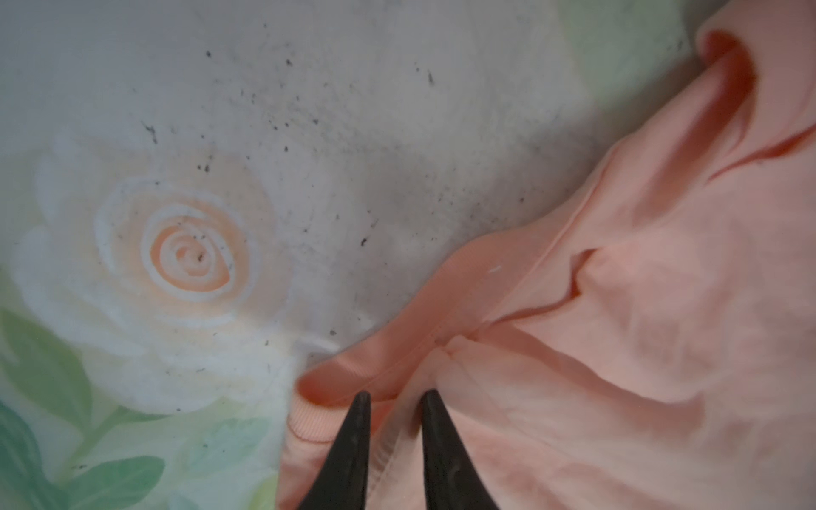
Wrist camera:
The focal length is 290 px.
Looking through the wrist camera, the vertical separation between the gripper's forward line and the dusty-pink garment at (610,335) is 13 mm up.
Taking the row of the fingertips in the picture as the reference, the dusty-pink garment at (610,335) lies above it.
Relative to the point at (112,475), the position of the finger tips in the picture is higher.
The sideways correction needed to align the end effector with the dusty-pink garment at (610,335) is 79 mm right.
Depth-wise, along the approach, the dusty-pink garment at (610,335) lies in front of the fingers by 18 mm.
